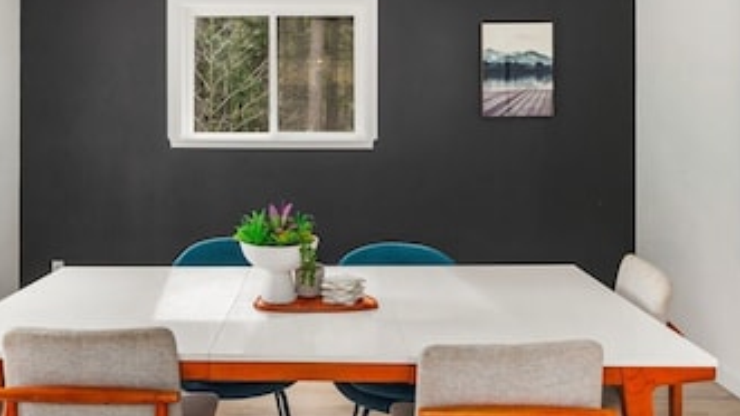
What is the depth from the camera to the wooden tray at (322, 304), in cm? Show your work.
Edge pixels: (253, 307), (378, 303)
Actual size across the view ≈ 38.9 cm
Apparent size = √((378 - 253)² + (307 - 303)²) = 125 px
Focal length ≈ 800 px
Depth = focal length × actual size / apparent size = 800 × 38.9 / 125 = 249.0 cm
